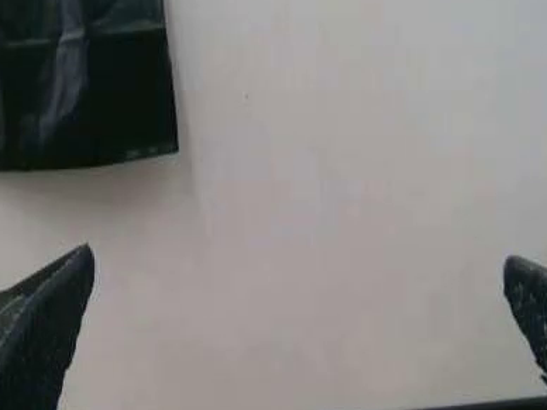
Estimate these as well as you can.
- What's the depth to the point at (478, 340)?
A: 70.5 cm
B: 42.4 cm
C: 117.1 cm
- A
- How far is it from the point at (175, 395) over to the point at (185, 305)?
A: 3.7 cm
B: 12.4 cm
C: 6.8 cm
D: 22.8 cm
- B
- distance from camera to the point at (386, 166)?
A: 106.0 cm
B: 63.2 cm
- B
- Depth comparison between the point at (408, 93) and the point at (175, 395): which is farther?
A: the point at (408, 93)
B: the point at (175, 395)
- B
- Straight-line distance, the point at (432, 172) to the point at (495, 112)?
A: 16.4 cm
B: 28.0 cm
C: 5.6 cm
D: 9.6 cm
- D
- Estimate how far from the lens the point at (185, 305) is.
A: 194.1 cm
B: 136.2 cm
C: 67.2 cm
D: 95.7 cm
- C
